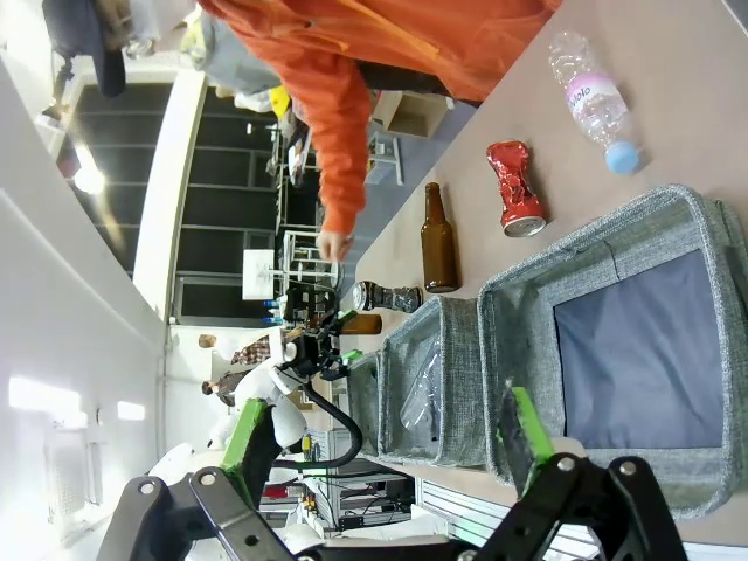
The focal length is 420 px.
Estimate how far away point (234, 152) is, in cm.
603.9
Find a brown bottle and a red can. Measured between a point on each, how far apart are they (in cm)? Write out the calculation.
Brown bottle: pixel (437, 239), depth ≈ 68.7 cm
Red can: pixel (523, 216), depth ≈ 46.1 cm
Offset in the image plane ≈ 6.6 cm
Depth offset = 68.7 − 46.1 = 22.6 cm
Total distance = √(offset in the image plane² + depth offset²) = √(6.6² + 22.6²) = 23.5 cm
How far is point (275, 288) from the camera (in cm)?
476.2
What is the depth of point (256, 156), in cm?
612.1
